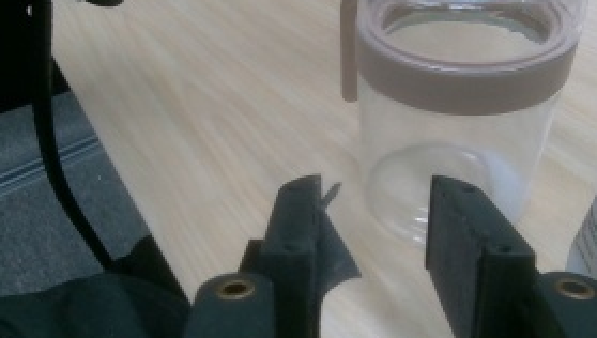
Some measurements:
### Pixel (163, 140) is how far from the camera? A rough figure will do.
around 28 centimeters

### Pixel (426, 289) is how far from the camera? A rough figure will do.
around 19 centimeters

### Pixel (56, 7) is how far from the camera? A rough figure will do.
around 44 centimeters

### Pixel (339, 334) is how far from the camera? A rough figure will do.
around 18 centimeters

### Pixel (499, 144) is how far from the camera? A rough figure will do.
around 16 centimeters

